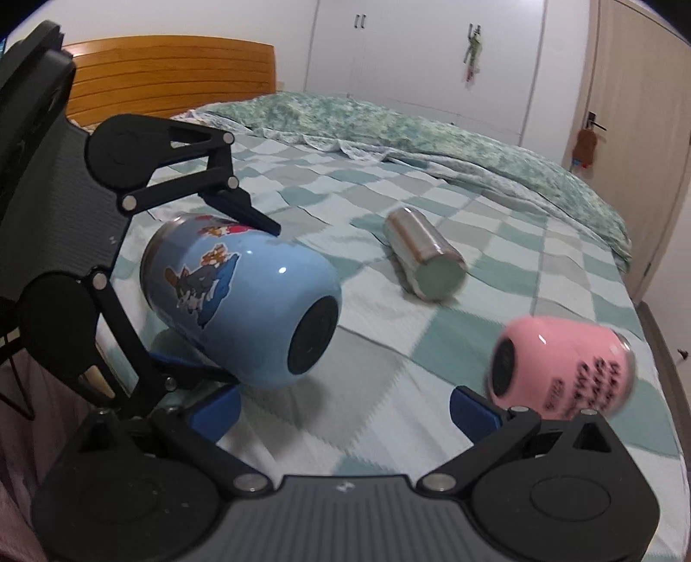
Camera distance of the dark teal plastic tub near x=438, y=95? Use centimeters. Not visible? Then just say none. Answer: none
Find a steel cup and give the pixel. Not visible? Then just say none. Answer: x=426, y=260
Give a pixel on a crumpled green quilt, and its distance along the optical axis in centimeters. Not visible? Then just say none. Answer: x=432, y=134, 90.2 cm
Distance of the blue cartoon cup from the lens? Use centimeters. Not visible? Then just say none. Answer: About 13.6 cm.
